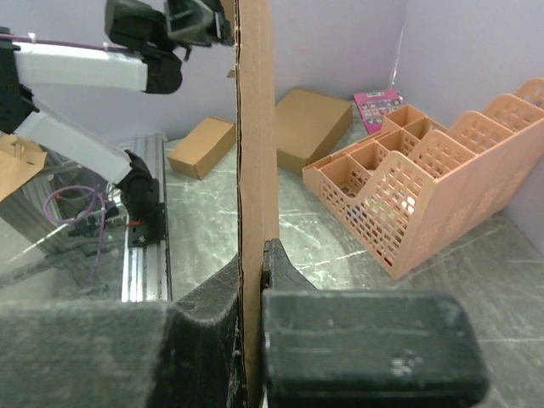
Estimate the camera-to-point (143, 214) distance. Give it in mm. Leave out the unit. 754
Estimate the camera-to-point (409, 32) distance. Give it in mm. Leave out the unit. 915
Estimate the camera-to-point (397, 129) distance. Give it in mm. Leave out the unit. 792
